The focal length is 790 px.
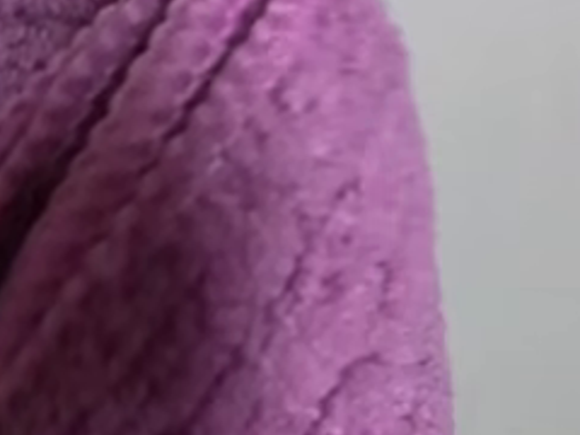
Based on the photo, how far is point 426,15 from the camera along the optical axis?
0.971ft

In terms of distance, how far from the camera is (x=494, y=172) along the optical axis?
307 millimetres

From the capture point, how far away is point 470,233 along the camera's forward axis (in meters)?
0.314

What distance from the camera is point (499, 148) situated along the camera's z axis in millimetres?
305

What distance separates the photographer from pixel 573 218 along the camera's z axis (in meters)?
0.308

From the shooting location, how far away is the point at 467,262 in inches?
12.46
